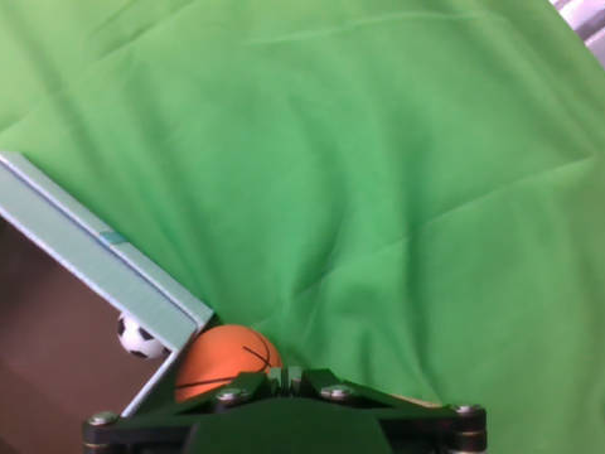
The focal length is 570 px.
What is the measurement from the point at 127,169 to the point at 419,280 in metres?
0.18

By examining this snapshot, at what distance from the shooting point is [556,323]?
331 mm

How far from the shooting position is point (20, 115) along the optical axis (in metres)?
0.34

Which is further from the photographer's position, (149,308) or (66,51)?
(66,51)

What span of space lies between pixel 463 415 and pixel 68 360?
0.29 metres

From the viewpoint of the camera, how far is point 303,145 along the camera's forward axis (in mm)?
329

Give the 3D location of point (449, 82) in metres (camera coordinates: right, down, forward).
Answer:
(0.082, -0.081, 0.320)

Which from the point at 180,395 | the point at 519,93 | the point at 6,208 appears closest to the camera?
the point at 6,208

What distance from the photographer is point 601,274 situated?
326 millimetres

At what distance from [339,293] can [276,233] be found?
2.00 inches

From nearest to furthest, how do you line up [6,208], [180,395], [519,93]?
[6,208], [180,395], [519,93]

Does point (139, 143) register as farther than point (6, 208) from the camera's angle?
Yes

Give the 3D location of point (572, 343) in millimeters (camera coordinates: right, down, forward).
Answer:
(155, 67, 332)

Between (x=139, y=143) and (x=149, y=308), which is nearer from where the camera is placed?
(x=149, y=308)

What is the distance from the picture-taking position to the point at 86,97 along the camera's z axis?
1.090 feet

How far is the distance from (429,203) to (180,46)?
16.9 cm

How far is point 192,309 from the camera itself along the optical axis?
12.51 inches

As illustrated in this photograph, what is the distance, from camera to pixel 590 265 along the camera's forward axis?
1.070 feet

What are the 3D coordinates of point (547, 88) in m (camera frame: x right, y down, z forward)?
(0.135, -0.076, 0.316)

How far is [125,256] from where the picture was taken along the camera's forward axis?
31.2cm

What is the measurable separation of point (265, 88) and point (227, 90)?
0.02m

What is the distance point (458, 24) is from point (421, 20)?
0.066 ft

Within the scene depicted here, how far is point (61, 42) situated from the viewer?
33.0cm
